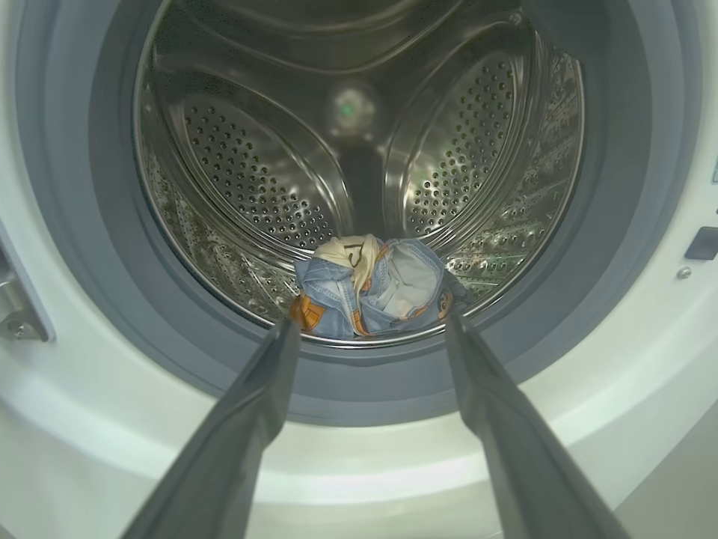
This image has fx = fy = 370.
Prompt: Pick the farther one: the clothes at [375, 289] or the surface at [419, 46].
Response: the surface at [419, 46]

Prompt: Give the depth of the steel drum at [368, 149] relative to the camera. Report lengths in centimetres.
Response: 49.4 centimetres

